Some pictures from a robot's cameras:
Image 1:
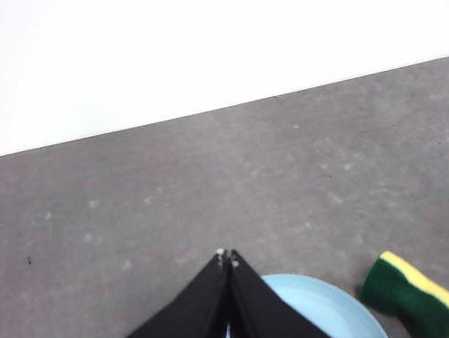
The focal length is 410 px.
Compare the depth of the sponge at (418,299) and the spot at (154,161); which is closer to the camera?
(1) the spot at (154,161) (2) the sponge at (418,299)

2

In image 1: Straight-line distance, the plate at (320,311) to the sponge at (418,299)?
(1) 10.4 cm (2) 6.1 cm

1

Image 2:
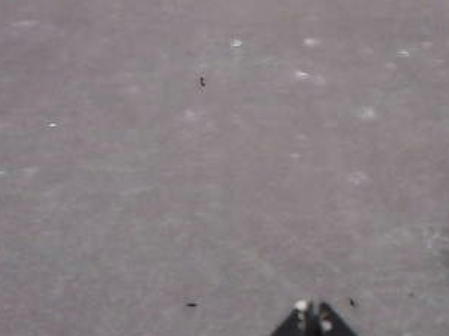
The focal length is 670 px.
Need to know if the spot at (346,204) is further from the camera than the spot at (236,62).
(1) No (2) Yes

1

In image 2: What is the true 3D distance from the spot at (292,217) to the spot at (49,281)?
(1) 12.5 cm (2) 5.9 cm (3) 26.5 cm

1

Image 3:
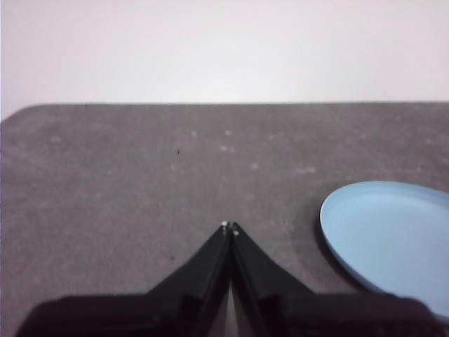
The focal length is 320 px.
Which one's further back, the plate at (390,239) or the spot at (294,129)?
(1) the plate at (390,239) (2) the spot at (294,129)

2

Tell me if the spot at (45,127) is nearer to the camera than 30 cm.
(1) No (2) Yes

1

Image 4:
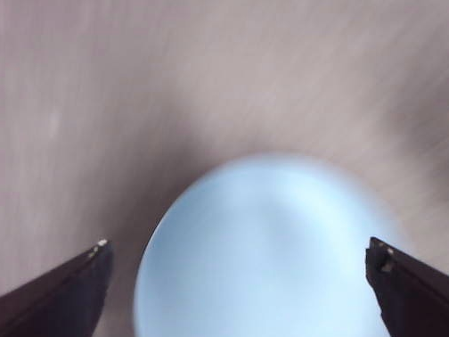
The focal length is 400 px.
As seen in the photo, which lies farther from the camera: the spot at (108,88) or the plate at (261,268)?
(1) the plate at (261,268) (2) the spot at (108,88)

2

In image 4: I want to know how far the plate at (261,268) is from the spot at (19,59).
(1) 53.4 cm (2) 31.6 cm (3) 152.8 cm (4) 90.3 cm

2

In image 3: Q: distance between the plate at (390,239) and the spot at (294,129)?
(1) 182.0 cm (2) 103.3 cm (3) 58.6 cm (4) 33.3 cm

4

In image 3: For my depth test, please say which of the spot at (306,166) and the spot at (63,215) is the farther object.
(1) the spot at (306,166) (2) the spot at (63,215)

1

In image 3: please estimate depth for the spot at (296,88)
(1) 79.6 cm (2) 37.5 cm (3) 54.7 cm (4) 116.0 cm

1

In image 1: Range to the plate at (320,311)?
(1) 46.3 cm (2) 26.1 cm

1

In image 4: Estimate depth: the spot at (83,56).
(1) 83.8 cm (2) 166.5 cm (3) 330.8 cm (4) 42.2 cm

4

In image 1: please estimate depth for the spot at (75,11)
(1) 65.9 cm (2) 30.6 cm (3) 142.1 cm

1

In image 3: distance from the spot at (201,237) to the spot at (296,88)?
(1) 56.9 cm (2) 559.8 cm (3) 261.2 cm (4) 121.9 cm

1

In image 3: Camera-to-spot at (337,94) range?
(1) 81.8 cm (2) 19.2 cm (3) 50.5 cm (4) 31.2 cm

1

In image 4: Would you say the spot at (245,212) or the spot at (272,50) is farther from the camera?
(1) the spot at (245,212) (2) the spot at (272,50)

2

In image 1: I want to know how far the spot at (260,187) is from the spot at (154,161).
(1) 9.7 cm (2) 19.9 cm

2

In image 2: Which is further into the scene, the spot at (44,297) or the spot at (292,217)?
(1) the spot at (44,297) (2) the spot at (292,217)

2

